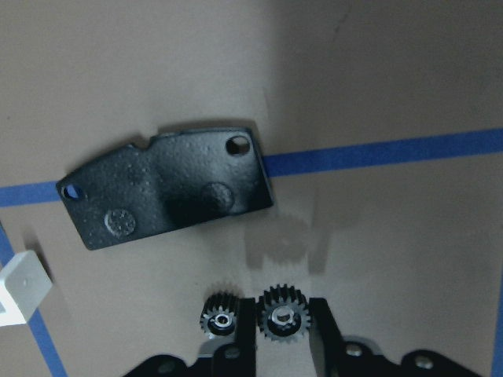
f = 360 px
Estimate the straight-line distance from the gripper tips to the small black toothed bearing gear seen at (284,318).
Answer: 0.3 in
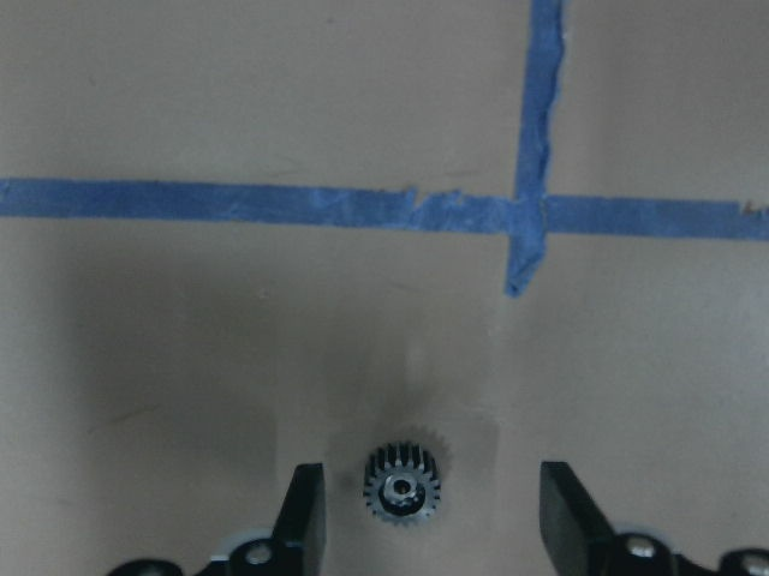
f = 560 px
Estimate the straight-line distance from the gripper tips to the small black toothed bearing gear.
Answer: 0.3 in
